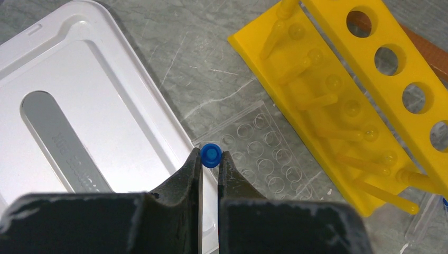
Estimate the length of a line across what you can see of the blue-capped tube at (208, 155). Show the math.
Physical size ≈ 1.2 cm
Edges: (201, 155), (221, 155)
Apparent size = 221 - 201 = 20 px
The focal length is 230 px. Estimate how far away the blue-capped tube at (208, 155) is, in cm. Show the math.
Distance = focal length * physical size / apparent size = 230 * 1.2 / 20 = 13.8 cm
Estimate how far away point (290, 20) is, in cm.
22.6
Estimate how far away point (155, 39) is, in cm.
24.1
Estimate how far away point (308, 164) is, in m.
0.242
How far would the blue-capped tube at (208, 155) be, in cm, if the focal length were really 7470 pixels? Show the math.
Distance = focal length * physical size / apparent size = 7470 * 1.2 / 20 = 448.2 cm
